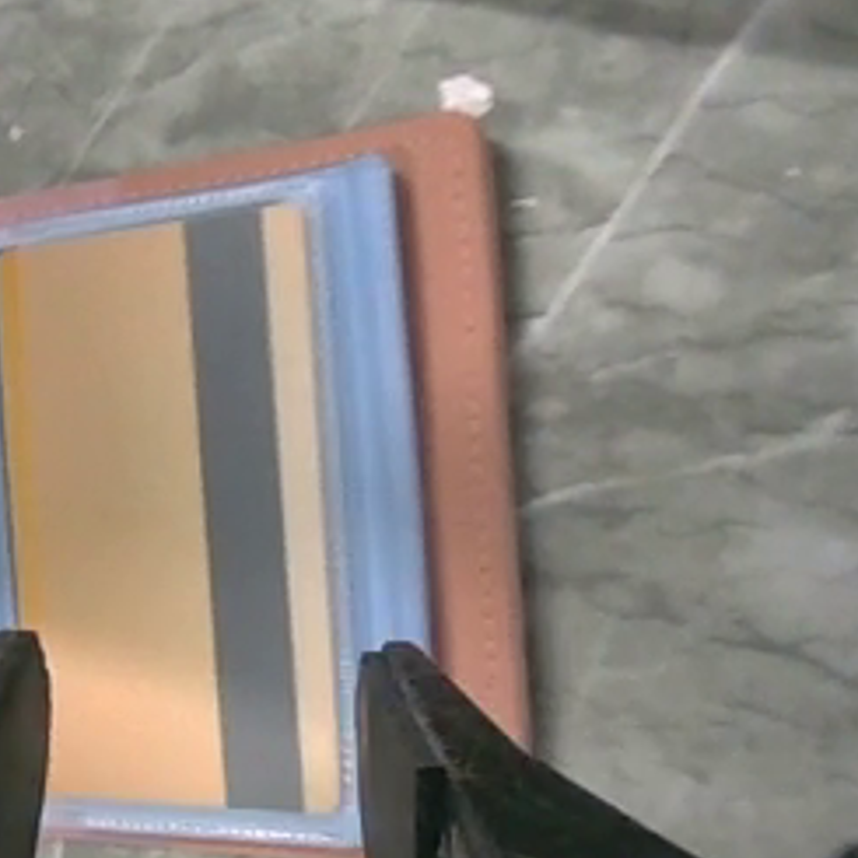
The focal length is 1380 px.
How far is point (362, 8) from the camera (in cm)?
19.6
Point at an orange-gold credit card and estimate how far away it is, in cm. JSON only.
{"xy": [152, 344], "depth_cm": 20.3}
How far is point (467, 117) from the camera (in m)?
0.186
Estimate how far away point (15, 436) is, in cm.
21.6
